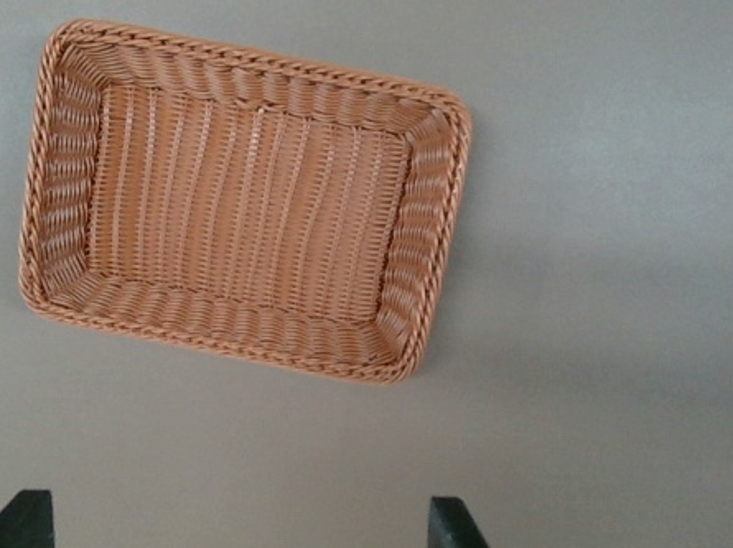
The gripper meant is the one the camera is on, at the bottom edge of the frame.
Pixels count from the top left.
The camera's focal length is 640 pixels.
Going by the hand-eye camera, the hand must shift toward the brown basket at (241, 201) up.
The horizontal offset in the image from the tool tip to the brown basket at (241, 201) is 1.1 in left.
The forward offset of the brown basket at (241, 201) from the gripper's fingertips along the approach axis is 16.4 in.
